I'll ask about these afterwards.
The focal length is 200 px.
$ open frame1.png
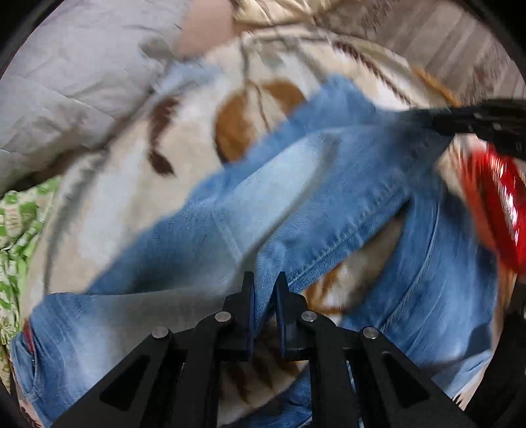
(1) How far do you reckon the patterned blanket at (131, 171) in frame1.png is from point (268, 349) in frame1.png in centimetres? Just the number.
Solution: 19.4
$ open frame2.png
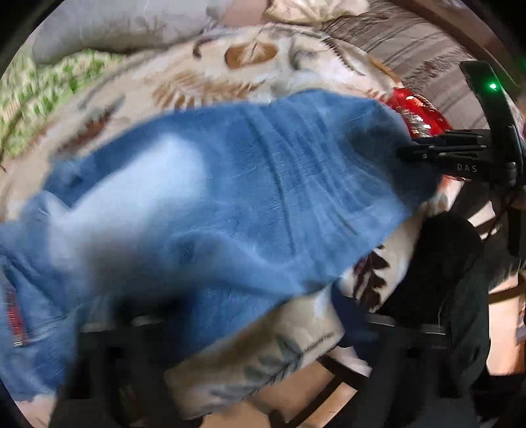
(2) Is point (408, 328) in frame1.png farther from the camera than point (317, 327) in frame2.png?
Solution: no
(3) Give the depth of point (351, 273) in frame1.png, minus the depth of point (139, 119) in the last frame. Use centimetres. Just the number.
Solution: -6.9
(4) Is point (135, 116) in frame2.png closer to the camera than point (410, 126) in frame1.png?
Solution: no
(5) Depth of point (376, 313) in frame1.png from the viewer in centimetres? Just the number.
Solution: 10.6
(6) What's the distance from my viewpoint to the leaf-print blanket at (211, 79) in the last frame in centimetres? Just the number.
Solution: 23.7
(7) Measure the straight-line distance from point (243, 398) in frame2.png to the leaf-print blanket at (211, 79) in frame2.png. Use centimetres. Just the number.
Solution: 39.0
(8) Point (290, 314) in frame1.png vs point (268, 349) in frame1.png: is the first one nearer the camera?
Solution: yes
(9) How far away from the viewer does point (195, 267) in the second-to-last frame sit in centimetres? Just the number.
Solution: 12.8
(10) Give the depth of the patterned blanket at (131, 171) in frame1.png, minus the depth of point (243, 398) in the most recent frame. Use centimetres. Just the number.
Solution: 3.6
